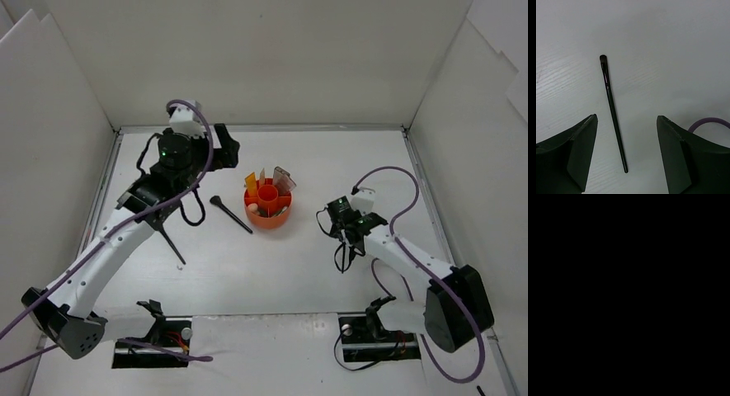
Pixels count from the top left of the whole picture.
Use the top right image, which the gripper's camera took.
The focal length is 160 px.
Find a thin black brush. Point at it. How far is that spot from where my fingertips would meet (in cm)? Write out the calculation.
Where the fingertips would meet: at (626, 118), depth ~ 14.9 cm
Thin black brush: at (612, 113), depth ~ 23.2 cm
Ahead = object depth - fingertip depth = 23.2 - 14.9 = 8.3 cm
Right of the fingertips ~ -2.0 cm
Down from the fingertips ~ 0.4 cm
Straight-line distance = sqrt(ahead**2 + right**2 + down**2) = sqrt(8.3**2 + (-2.0)**2 + 0.4**2) = 8.5 cm
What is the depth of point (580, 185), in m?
0.10
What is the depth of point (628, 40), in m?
0.24
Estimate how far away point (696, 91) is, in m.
0.24
